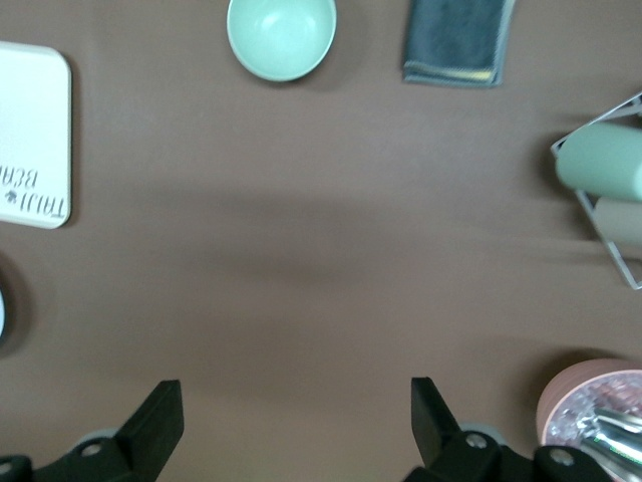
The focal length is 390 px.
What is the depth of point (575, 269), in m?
0.529
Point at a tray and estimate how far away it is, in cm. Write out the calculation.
Position in the image: (30, 132)
Opposite edges: (36, 45), (36, 227)
Size in the image = 227 - 45 = 182 px
True size ≈ 27.4 cm
Distance from the camera = focal length · true size / size in the image = 390 · 27.4 / 182 = 58.7 cm
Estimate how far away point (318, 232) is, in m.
0.568
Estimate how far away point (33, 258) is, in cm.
63.9
